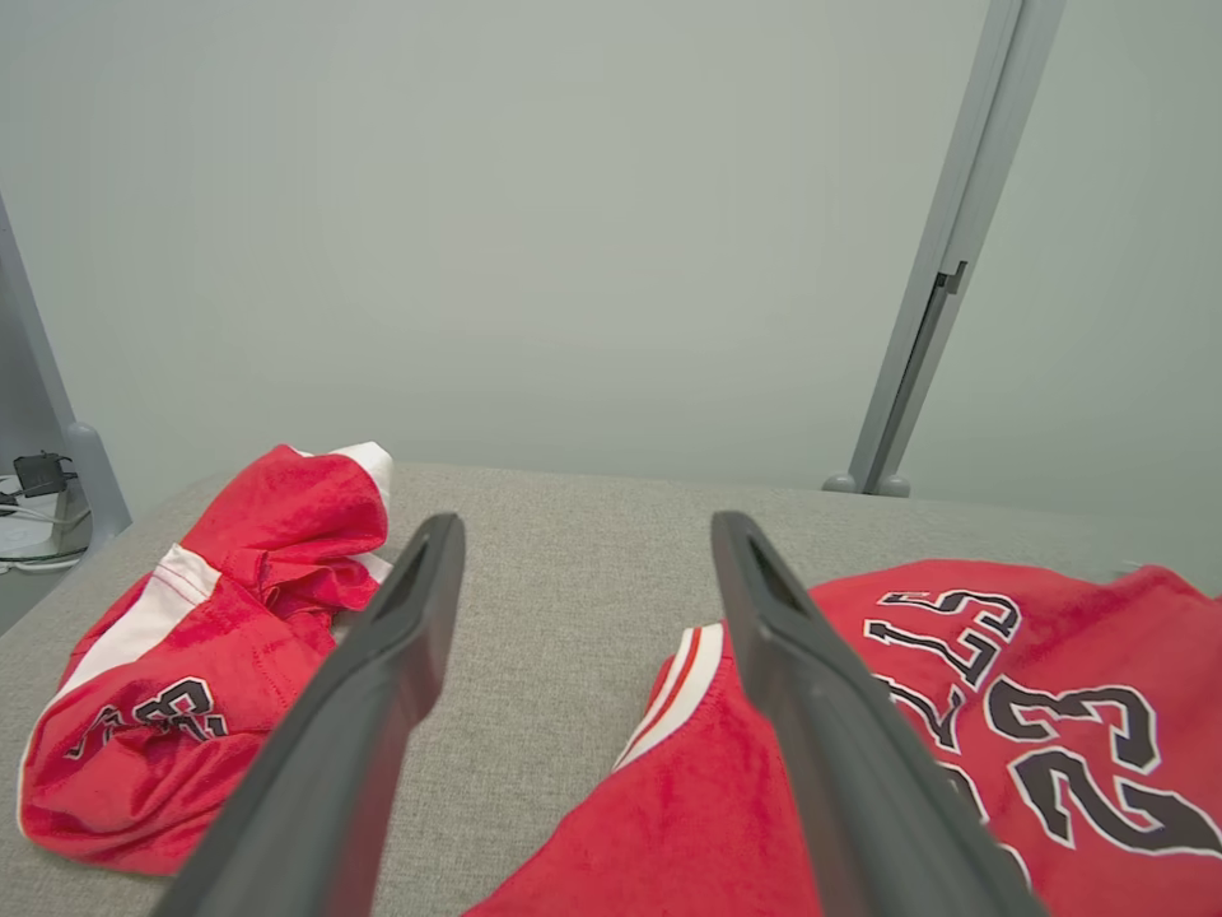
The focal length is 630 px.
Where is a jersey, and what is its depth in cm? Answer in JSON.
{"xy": [1062, 739], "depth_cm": 25.9}
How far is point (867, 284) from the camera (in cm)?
66.0
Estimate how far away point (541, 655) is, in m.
0.30
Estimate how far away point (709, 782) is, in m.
0.22
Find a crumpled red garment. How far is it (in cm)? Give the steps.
Position in the image: (210, 662)
Opposite edges: (59, 854), (346, 447)
Span in the image = √((346 − 59)² + (854 − 447)²) = 498 px
True span ≈ 19.6 cm
Depth = focal length × true span ÷ span in the image = 630 × 19.6 ÷ 498 = 24.8 cm
